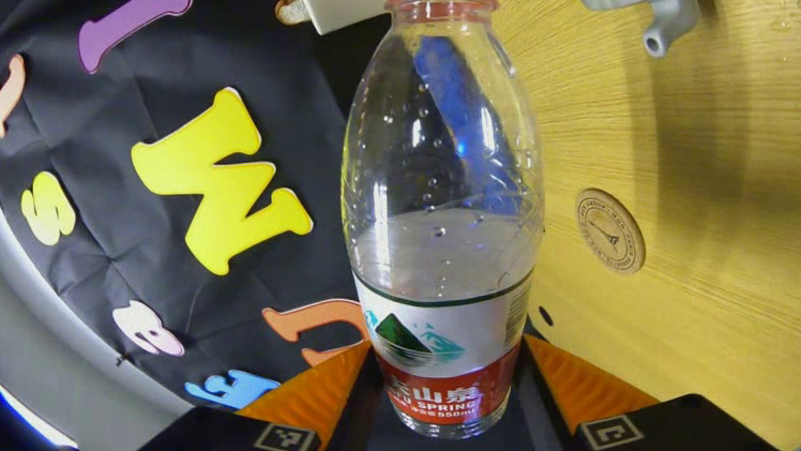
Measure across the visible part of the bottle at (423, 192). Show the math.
Physical size ≈ 5.8 cm
Edges: (342, 192), (542, 192)
Size in pixels = 542 - 342 = 200 px
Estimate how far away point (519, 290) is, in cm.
10.2
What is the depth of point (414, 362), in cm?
10.2
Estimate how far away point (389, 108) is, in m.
0.084
